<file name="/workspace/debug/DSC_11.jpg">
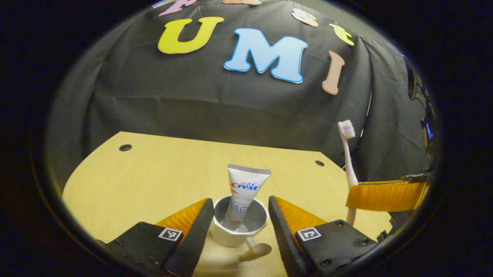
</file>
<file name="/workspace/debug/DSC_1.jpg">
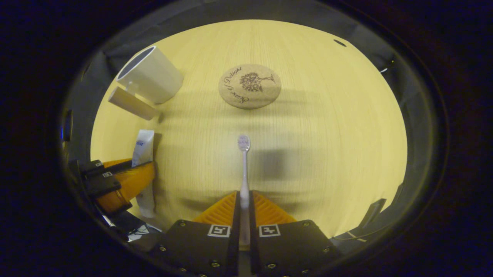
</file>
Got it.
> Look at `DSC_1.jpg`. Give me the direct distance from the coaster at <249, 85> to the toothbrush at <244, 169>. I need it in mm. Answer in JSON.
{"value_mm": 127}
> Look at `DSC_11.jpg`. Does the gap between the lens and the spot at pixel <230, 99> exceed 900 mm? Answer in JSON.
{"value": false}
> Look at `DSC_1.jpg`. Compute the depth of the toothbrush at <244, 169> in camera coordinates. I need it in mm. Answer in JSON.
{"value_mm": 141}
